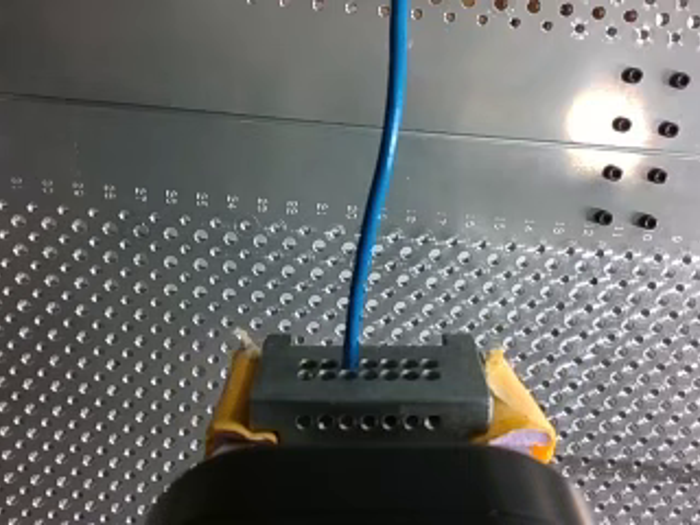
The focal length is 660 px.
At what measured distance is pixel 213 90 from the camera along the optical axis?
420 millimetres

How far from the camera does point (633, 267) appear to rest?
17.78 inches

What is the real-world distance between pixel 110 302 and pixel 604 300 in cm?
34.5

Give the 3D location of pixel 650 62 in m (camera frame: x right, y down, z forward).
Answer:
(0.187, -0.124, 0.414)

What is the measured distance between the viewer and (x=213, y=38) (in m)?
0.411

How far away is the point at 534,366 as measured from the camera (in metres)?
0.474

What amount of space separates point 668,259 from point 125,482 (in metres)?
0.426

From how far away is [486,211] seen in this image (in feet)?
1.445

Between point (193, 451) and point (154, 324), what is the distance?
104 mm

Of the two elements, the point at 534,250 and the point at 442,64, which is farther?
the point at 534,250

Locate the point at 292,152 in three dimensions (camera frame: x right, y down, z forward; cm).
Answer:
(-3.8, -7.2, 43.0)

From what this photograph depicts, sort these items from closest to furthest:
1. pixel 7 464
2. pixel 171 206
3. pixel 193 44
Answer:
pixel 193 44 < pixel 171 206 < pixel 7 464

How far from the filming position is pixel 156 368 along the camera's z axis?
1.552 ft

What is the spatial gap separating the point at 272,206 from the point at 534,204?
0.574ft

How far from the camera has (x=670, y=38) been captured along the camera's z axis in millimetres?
410

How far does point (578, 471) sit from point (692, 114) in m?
0.268

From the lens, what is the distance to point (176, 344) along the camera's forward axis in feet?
1.537

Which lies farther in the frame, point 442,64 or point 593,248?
point 593,248

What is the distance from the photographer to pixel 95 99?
422 millimetres

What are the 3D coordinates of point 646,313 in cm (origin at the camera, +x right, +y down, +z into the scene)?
(20.9, 3.6, 46.3)

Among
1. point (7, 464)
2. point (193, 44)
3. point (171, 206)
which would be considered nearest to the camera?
point (193, 44)

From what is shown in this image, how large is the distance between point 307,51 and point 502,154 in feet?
0.459
